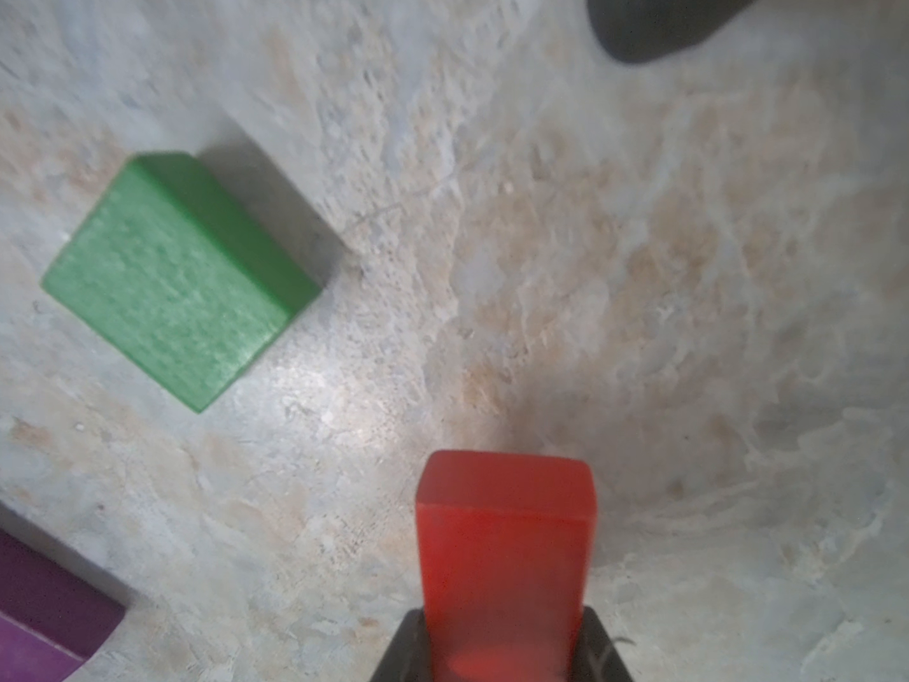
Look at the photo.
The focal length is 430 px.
Query: Which way is the green square at 181,275, left or right of the gripper jaws?
Result: left
Query: I need the approach-axis distance from the fingertips to the green square at 181,275. Give it in meters.
Result: approx. 0.009m
Query: Based on the wrist camera, what up or down move of the end effector aligns it with the green square at 181,275, in meters?
Result: up by 0.070m
